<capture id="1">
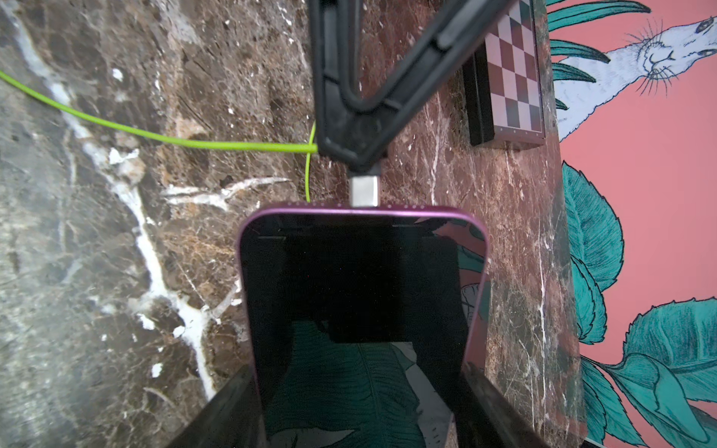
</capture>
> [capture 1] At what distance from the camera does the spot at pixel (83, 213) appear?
5 inches
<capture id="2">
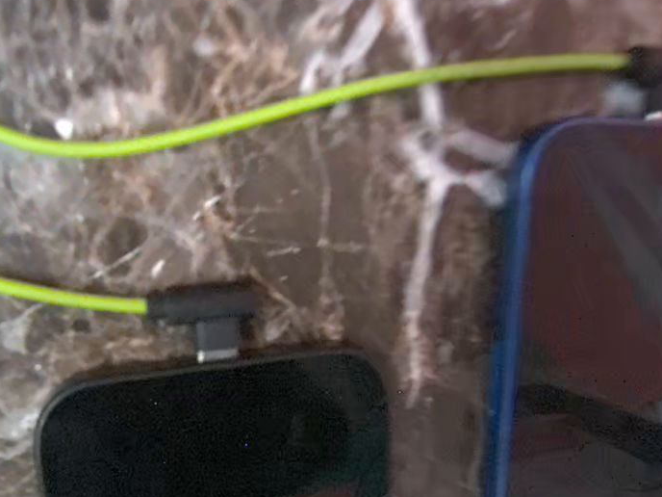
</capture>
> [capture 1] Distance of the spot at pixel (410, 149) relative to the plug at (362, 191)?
8 inches
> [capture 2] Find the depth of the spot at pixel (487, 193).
6 inches
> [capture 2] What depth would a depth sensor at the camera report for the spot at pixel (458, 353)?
6 inches
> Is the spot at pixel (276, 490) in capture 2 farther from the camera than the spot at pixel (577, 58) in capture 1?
No
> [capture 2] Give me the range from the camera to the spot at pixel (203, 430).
5 inches
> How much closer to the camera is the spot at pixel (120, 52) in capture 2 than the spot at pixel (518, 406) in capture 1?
9 inches
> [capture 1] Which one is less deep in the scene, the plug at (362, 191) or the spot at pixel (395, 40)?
The plug at (362, 191)
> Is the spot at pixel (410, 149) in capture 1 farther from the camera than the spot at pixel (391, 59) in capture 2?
Yes
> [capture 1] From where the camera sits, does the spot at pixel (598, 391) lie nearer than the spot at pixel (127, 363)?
No
